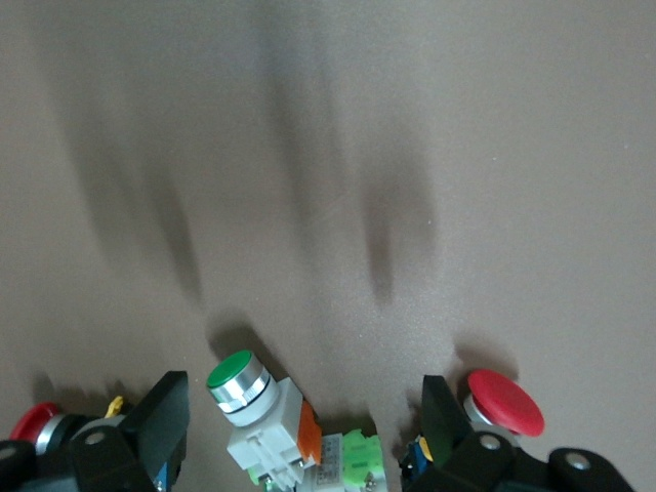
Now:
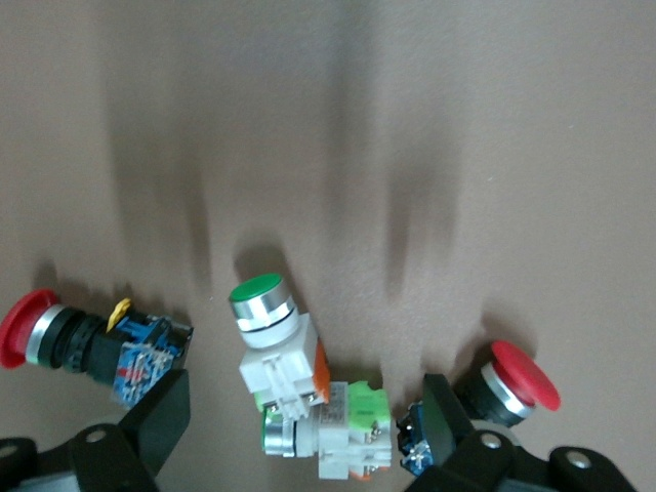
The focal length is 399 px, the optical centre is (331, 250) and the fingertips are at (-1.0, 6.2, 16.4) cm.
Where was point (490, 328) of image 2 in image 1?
[467, 358]
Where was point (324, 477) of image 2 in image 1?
out of view
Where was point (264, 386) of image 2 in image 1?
[255, 462]
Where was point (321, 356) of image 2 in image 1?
[308, 415]
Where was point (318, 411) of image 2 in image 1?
[313, 472]
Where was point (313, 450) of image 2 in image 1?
out of view
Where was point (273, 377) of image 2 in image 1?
[260, 452]
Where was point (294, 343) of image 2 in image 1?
[274, 416]
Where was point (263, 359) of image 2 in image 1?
[248, 437]
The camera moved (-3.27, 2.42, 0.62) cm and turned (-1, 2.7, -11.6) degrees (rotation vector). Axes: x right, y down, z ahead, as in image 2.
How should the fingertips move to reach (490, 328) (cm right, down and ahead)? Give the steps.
Match in image 1: (467, 358)
Lens distortion: small
With the camera's turn undone = (467, 358) rotated by (1, -2.7, 11.6) degrees = (423, 372)
Shift in x = 423 - 490 = -67 px
Pixels from centre = 423 - 331 = 92 px
Depth = (focal length × move right - pixels from centre × move ahead) / shift = (399 × (-3.27) - 92 × 0.62) / (-67) = (-1304.73 - 57.04) / (-67) = -1361.77 / (-67) = 20.3 cm
Right of the camera = (x - centre x) × depth / focal length = (490 - 331) × 20.3 / 399 = 8.1 cm
Down from the camera = (y - centre y) × depth / focal length = (328 - 250) × 20.3 / 399 = 4.0 cm
Offset = (right, down, depth) - fingertips = (8.1, 4.0, 20.3) - (-1.0, 6.2, 16.4) = (9.1, -2.2, 3.9) cm
Between the fingers? no
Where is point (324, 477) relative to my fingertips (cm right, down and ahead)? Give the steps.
Match in image 1: out of view, so can't triangulate
Estimated depth ≈ 18.6 cm
Right of the camera = (x - centre x) × depth / focal length = (324 - 331) × 18.6 / 399 = -0.3 cm
Down from the camera = (y - centre y) × depth / focal length = (477 - 250) × 18.6 / 399 = 10.6 cm
Offset = (right, down, depth) - fingertips = (-0.3, 10.6, 18.6) - (-1.0, 6.2, 16.4) = (0.7, 4.4, 2.2) cm
Between the fingers? no
